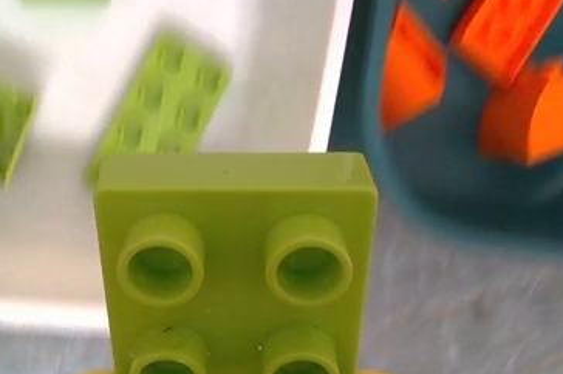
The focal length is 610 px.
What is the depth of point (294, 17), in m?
0.22
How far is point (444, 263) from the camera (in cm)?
28.1
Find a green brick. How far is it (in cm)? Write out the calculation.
Position in the image: (237, 252)
Edges: (113, 350), (356, 350)
Apparent span = 356 - 113 = 243 px
Real span: about 3.0 cm
Distance = focal length * real span / apparent span = 610 * 3.0 / 243 = 7.5 cm
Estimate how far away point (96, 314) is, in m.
0.17
